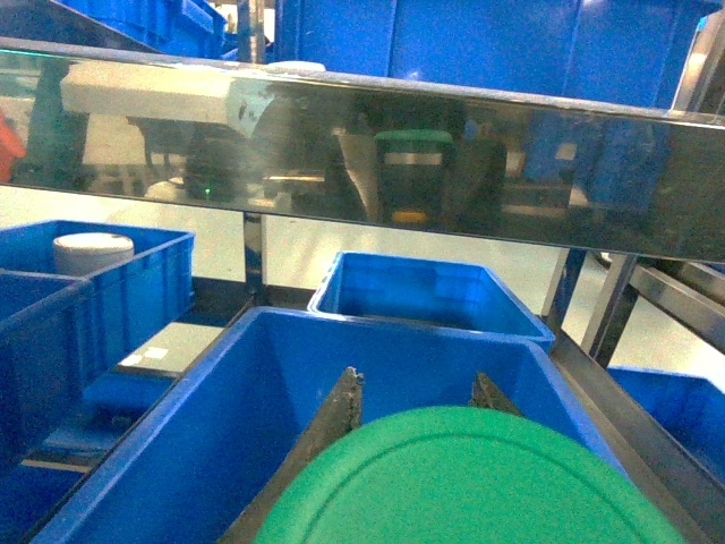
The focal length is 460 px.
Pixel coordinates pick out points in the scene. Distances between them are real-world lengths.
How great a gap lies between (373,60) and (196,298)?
0.714 metres

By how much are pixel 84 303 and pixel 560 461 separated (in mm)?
670

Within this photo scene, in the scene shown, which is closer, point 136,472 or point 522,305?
point 136,472

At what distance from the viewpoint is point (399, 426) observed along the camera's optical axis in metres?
0.081

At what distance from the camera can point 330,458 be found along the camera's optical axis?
7.1 centimetres

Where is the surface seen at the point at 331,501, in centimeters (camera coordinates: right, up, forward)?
(-0.5, -3.1, 6.4)

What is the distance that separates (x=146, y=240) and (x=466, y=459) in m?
1.052

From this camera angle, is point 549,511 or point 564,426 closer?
point 549,511

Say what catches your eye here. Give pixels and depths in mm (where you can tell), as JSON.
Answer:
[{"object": "steel beam", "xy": [363, 147]}, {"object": "green button", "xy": [453, 483], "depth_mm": 70}]

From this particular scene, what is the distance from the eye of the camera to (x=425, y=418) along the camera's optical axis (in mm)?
83

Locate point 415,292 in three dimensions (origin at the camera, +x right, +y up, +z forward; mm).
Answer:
(99, -27, 999)

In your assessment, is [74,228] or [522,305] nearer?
[522,305]

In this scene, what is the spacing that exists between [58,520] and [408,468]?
0.861 ft

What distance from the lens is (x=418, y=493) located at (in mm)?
69

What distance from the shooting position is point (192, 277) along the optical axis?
1008 mm

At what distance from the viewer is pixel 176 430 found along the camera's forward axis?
0.347 m

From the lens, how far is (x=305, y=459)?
7.4cm

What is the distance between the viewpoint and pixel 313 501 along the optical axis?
6.4cm
